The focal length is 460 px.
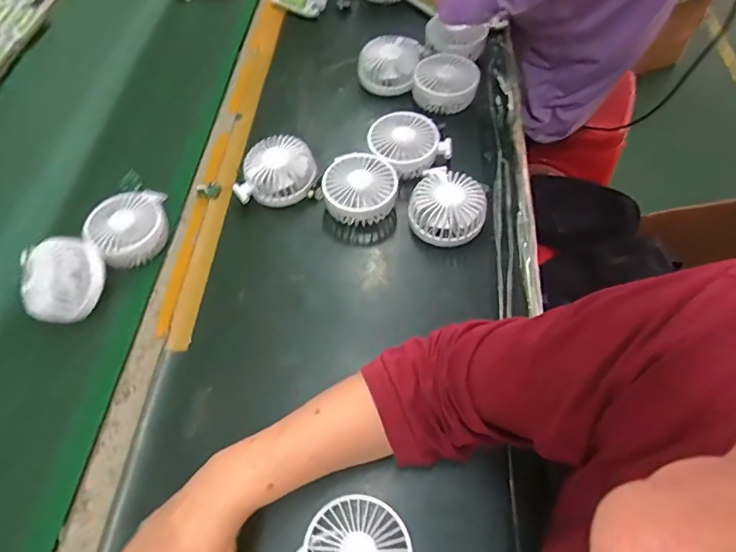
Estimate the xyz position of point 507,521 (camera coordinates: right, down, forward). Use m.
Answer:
(0.122, 0.216, 0.408)

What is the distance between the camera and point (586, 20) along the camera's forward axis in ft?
2.219

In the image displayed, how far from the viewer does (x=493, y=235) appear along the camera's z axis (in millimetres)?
551

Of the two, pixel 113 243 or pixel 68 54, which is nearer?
pixel 113 243

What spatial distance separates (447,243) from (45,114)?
66.3 cm

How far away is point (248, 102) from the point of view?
0.672 m

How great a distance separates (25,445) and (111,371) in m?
0.100

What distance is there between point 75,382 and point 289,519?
0.273 meters

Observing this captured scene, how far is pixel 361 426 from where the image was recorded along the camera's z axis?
0.357 m

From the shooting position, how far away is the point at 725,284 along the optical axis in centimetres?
20.8

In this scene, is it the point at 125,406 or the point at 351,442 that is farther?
the point at 125,406

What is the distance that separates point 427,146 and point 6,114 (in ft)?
2.186

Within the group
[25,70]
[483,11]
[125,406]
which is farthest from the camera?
[25,70]

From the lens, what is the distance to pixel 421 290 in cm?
53.9

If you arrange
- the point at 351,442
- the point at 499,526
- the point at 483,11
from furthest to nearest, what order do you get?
the point at 483,11 > the point at 499,526 > the point at 351,442

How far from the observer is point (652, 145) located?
4.253ft

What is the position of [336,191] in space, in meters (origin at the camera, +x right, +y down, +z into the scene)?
(-0.037, -0.100, 0.539)

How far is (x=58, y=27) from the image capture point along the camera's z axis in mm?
796

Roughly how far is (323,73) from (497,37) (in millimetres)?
286

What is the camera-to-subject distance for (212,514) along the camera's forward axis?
1.003 feet

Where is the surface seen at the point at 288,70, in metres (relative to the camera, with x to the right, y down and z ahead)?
(-0.128, -0.329, 0.727)

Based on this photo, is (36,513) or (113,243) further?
(113,243)

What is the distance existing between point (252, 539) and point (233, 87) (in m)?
0.613
